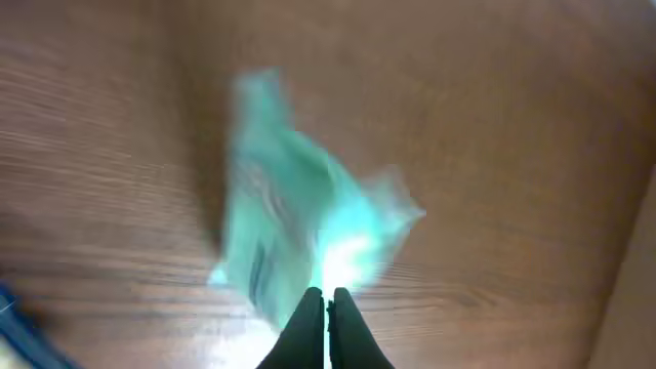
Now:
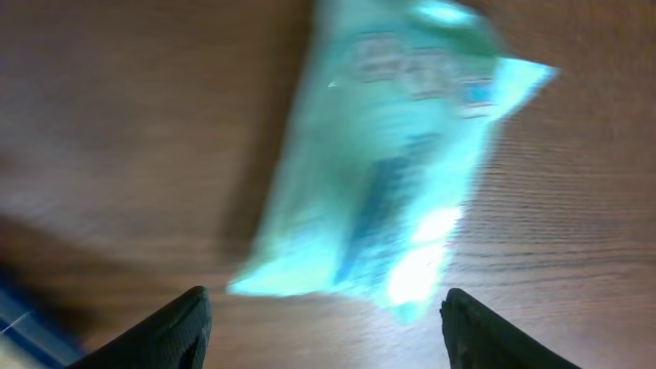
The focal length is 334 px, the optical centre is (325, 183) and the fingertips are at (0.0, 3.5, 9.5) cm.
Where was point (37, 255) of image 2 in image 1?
[31, 256]
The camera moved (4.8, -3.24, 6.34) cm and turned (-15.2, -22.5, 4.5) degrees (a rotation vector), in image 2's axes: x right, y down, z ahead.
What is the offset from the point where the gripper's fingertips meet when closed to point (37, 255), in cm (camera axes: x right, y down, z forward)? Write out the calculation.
Same point in image 1: (31, 256)
Lens distortion: small
With the camera's turn undone = (31, 256) rotated by (15.2, 22.5, -4.5) degrees = (217, 173)
Disparity in x = 217 − 37 = 180 px
Pixels from centre = 217 − 325 = -108 px
Depth = (focal length × move right − pixels from centre × move ahead) ÷ disparity = (334 × 4.8 − (-108) × 6.34) ÷ 180 = (1603.2 − (-684.72)) ÷ 180 = 2287.92 ÷ 180 = 12.7 cm
Right of the camera ≈ -11.1 cm
Down from the camera ≈ 2.8 cm
Offset = (right, down, depth) − fingertips = (-11.1, 2.8, 12.7) − (0.0, 3.5, 9.5) = (-11.1, -0.7, 3.2) cm
Between the fingers? no
